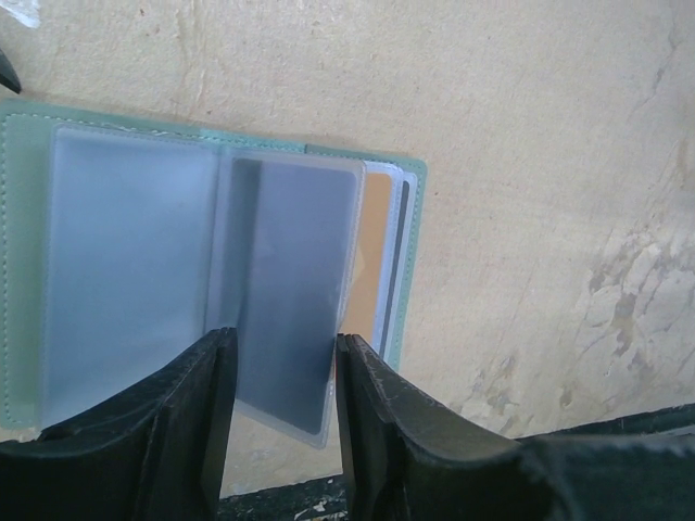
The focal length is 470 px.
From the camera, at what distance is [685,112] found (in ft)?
1.068

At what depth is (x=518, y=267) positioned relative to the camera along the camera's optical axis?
26.9 centimetres

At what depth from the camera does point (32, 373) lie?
147mm

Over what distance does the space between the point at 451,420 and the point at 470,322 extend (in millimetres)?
184

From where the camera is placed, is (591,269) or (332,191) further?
(591,269)

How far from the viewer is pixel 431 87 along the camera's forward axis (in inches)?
8.29

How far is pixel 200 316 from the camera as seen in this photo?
176 mm

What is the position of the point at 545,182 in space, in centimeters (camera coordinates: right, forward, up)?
(10.8, 26.6, 4.3)

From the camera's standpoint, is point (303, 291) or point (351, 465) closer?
point (351, 465)

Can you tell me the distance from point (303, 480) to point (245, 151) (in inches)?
6.12

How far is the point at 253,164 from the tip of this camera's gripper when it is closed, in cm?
5.8

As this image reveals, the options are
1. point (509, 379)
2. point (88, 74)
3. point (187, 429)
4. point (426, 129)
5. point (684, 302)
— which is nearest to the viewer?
point (187, 429)

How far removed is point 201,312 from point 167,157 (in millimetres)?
59

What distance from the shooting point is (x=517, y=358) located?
0.287m

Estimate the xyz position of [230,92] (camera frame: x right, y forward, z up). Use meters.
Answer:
(-0.042, 0.164, 0.060)

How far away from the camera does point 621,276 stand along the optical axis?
32.8 centimetres

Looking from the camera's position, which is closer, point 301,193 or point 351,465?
point 351,465

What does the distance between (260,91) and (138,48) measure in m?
0.043

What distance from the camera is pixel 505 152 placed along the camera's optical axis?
244mm

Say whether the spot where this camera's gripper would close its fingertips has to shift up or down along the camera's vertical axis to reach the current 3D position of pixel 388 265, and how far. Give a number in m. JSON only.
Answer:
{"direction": "up", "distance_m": 0.023}

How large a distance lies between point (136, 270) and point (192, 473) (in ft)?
0.295

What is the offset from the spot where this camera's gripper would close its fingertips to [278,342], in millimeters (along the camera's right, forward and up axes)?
(-3, 4, -1)

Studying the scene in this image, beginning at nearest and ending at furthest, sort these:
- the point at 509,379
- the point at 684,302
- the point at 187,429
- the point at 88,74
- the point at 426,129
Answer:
the point at 187,429
the point at 88,74
the point at 426,129
the point at 509,379
the point at 684,302

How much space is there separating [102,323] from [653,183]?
340 millimetres

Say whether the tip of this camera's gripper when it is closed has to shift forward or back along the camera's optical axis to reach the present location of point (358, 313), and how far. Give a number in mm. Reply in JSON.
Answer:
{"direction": "forward", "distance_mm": 41}

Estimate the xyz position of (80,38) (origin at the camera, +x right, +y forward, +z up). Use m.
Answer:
(-0.081, 0.136, 0.068)

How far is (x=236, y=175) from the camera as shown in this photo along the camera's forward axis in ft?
0.516
